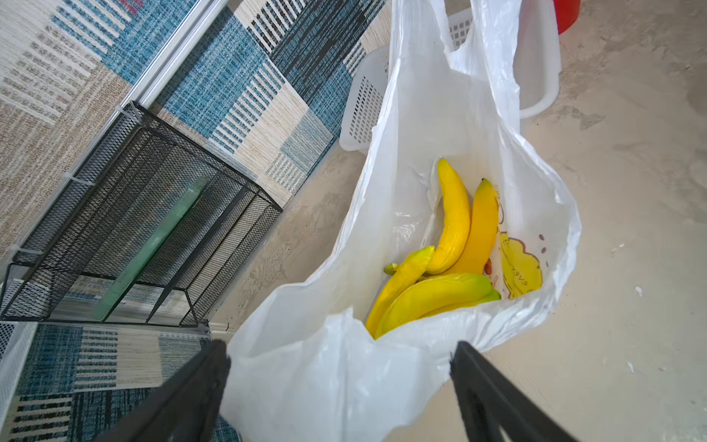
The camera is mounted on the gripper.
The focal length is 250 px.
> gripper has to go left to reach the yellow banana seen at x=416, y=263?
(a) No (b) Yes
a
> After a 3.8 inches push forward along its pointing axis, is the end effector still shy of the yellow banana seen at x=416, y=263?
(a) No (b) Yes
b
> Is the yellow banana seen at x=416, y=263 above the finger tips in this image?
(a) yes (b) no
a
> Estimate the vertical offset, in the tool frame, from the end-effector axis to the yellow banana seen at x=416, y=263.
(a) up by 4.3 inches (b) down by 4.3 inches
b
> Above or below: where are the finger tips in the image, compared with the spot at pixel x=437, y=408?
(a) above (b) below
a
